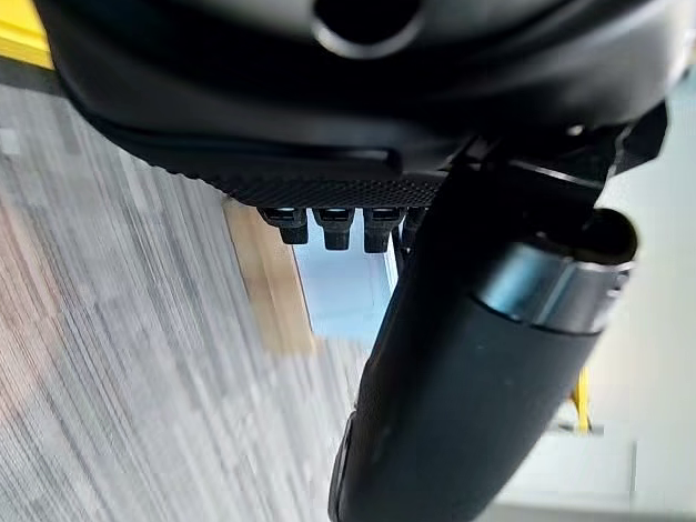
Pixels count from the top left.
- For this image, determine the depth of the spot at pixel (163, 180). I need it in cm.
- 86.5 centimetres
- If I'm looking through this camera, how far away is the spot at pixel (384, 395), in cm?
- 7.3 centimetres
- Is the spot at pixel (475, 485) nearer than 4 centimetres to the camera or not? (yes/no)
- no
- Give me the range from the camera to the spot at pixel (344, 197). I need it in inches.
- 3.8 inches
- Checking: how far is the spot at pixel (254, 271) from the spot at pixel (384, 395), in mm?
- 1063 millimetres
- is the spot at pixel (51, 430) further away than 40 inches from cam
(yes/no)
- no
